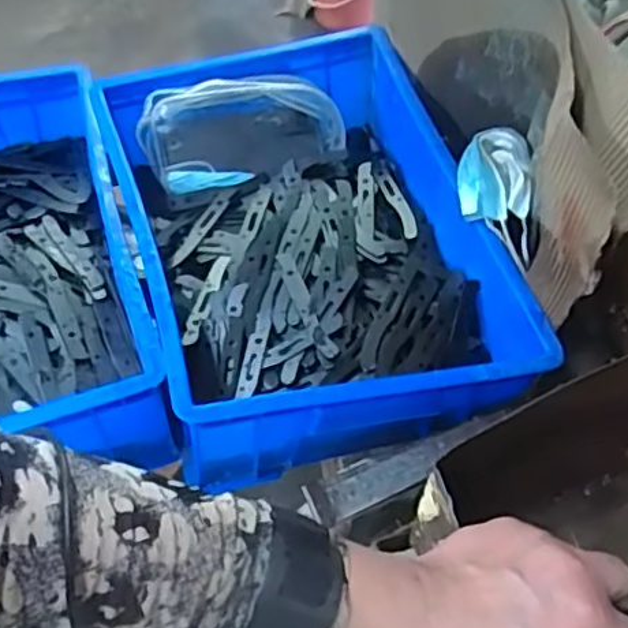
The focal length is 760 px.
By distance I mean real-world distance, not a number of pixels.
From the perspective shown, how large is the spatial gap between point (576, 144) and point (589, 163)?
0.048ft

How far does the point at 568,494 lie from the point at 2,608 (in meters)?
0.49

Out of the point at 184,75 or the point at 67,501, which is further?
the point at 184,75

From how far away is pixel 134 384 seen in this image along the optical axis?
0.56 m

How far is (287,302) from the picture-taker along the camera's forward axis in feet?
2.27

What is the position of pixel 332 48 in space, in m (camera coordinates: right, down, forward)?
(0.019, -0.275, 0.793)

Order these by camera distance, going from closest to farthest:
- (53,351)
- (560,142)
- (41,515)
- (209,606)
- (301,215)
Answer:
(41,515) < (209,606) < (560,142) < (53,351) < (301,215)

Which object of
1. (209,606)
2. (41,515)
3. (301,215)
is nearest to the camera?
(41,515)

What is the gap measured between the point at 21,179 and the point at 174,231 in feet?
0.58

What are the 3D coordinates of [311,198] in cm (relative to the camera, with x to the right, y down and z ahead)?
(-0.2, -11.7, 77.5)

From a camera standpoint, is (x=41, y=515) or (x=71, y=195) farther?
(x=71, y=195)

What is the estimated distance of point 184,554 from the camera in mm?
312

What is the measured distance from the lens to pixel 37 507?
11.30 inches

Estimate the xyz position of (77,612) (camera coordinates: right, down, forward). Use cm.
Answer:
(-9.3, 11.7, 29.7)

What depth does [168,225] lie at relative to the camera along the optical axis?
76.1 centimetres

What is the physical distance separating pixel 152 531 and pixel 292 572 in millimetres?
64

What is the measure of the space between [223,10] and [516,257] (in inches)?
67.68

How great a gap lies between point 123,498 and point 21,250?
0.48 metres

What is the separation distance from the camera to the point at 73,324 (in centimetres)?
67.7

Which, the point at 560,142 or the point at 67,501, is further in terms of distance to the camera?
the point at 560,142

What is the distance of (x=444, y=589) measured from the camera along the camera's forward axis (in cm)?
35.9

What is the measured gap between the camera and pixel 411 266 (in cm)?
71.4

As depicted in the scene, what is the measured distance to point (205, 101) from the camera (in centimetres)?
77.9
